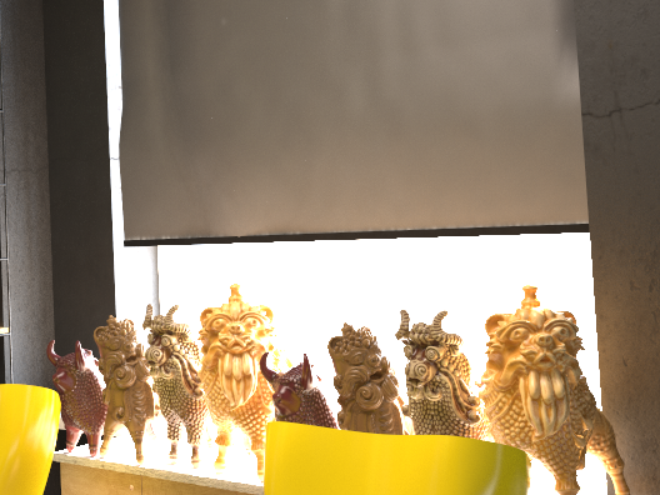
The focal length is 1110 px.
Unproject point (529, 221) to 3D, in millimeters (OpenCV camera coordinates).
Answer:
(659, -89, 3770)

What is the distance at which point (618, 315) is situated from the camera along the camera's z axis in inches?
133

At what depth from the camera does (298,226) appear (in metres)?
4.35

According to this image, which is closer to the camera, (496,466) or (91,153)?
(496,466)

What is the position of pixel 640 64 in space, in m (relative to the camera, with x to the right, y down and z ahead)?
(0.90, -0.54, 3.29)

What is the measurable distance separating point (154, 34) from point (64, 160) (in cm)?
81

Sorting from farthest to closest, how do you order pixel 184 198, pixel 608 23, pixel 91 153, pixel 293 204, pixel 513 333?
1. pixel 91 153
2. pixel 184 198
3. pixel 293 204
4. pixel 608 23
5. pixel 513 333

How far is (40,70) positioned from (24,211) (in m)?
0.69

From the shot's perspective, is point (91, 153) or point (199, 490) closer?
point (199, 490)

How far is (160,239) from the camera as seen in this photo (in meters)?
4.79

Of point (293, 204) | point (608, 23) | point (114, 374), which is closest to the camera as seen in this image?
point (608, 23)

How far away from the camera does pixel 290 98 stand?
4.32 metres

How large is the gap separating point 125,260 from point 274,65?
1249mm

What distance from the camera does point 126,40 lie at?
16.0 ft

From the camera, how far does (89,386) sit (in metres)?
4.17

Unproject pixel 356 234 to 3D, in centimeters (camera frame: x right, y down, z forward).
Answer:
(10, -5, 418)

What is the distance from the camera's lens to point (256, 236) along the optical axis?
4.46 meters

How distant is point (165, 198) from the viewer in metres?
4.75

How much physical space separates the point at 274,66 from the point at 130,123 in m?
0.85

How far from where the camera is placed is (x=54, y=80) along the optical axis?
16.9ft

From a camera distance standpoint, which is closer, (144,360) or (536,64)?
(536,64)

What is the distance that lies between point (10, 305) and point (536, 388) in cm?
275

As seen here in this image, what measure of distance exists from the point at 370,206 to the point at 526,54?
813mm
